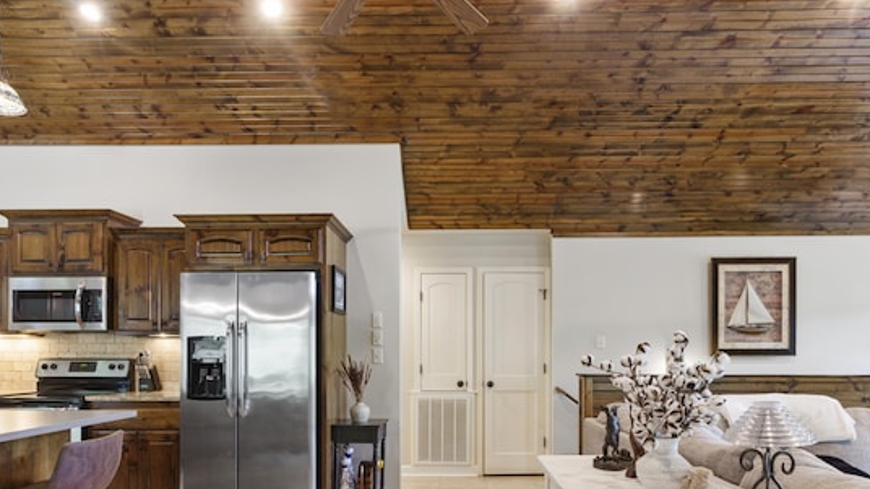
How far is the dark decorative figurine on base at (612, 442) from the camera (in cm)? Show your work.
Edge pixels: (617, 405), (612, 471)
Actual span ≈ 27.3 cm
Span in pixels = √((617 - 612)² + (471 - 405)²) = 66 px
Focal length ≈ 630 px
Depth = focal length · actual span / span in pixels = 630 · 27.3 / 66 = 260.6 cm
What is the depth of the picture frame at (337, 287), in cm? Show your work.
Edge pixels: (338, 266), (339, 313)
Actual span ≈ 35.0 cm
Span in pixels = √((339 - 338)² + (313 - 266)²) = 47 px
Depth = focal length · actual span / span in pixels = 630 · 35.0 / 47 = 469.1 cm
